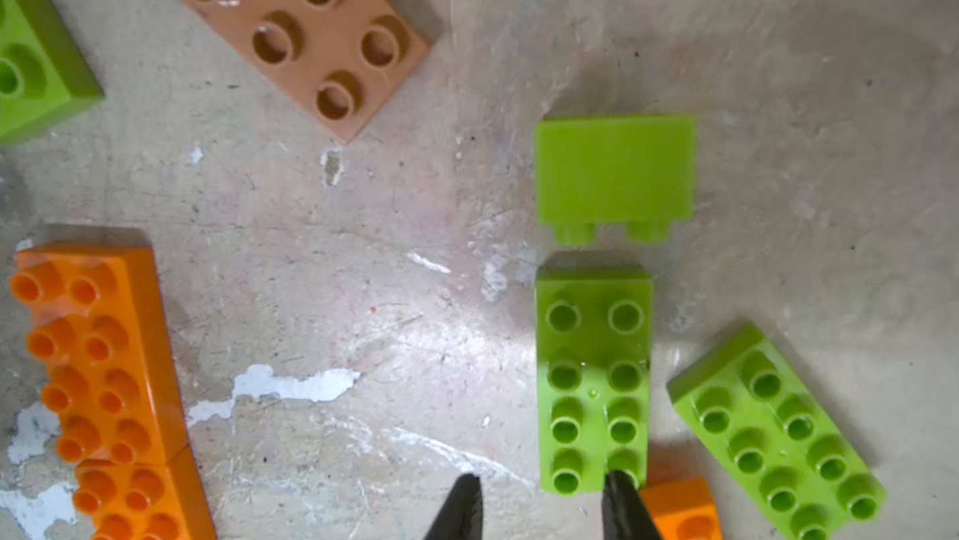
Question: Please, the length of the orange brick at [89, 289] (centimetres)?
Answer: Around 6 cm

